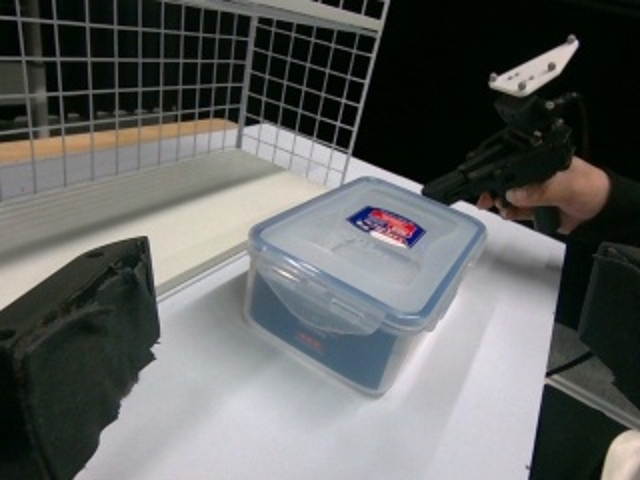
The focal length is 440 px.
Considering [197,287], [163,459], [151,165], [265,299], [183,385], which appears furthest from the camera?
[151,165]

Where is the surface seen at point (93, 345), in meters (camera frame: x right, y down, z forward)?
(-0.035, 0.016, 0.068)

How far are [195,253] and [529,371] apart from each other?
267mm

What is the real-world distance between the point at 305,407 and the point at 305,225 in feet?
0.386

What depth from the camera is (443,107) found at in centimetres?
117.7

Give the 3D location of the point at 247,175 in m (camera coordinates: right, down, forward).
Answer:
(-0.081, -0.073, 0.488)

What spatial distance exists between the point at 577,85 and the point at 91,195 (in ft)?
3.530

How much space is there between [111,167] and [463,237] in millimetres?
343

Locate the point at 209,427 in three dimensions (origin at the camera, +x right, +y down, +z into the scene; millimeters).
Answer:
(-57, 96, 223)

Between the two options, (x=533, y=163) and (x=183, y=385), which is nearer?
(x=183, y=385)

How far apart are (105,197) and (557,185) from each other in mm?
400

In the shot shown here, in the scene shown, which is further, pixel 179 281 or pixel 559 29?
pixel 559 29

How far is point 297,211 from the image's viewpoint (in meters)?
0.314

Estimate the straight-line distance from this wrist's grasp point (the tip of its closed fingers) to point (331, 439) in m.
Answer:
0.155

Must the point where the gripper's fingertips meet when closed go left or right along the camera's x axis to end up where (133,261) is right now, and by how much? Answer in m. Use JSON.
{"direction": "left", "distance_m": 0.046}

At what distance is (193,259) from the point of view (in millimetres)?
330

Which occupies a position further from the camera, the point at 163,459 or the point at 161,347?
the point at 161,347

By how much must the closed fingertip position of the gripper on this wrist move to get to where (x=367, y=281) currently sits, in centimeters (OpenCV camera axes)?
(1.6, 1.7, 14.3)

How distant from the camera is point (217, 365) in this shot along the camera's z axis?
0.260 meters

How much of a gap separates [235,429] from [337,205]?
17.7 cm

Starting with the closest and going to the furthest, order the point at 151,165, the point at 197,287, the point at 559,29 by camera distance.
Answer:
the point at 197,287 < the point at 151,165 < the point at 559,29

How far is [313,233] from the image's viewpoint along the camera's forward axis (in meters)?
0.292

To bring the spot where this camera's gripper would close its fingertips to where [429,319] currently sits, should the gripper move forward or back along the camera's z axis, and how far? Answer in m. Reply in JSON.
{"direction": "forward", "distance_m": 0.129}

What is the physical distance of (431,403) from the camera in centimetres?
26.9

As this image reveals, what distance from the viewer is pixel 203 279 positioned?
1.085 ft

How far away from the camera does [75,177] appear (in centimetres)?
40.2

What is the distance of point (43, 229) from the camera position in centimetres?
31.9
